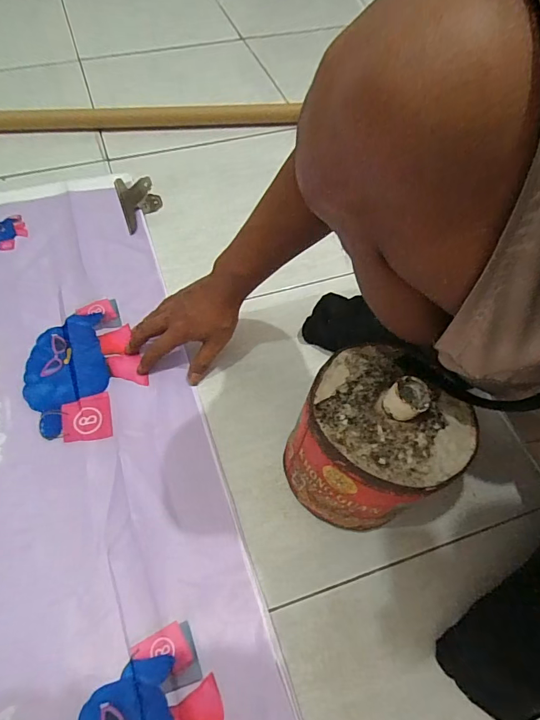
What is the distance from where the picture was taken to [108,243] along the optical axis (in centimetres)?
64.6

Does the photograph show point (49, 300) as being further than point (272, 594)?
Yes

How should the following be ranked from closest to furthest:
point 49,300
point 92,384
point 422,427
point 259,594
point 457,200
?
1. point 457,200
2. point 422,427
3. point 259,594
4. point 92,384
5. point 49,300

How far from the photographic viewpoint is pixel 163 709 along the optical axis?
32.7 cm

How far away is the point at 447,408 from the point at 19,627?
456mm

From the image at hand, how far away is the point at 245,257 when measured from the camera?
0.45 m

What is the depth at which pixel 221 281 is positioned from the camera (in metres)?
0.47

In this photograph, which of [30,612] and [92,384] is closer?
[30,612]

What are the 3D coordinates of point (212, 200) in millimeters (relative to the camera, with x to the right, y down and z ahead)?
(-103, -268, 720)

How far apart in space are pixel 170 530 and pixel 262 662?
6.10 inches

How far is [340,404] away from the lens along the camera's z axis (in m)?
0.36

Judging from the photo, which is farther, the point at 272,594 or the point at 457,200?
the point at 272,594

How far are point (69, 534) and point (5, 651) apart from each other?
4.44 inches

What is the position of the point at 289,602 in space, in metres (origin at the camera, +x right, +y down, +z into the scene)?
(0.020, 0.253, 0.396)

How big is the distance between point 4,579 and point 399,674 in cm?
40.5

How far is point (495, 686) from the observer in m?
0.36

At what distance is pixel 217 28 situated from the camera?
105.6cm

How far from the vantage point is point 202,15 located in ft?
3.53

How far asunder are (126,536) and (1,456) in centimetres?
18.0

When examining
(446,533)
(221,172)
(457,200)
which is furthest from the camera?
(221,172)

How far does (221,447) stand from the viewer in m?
0.47

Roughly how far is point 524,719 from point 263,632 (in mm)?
245

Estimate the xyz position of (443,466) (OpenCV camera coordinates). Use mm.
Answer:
(145, 92, 342)
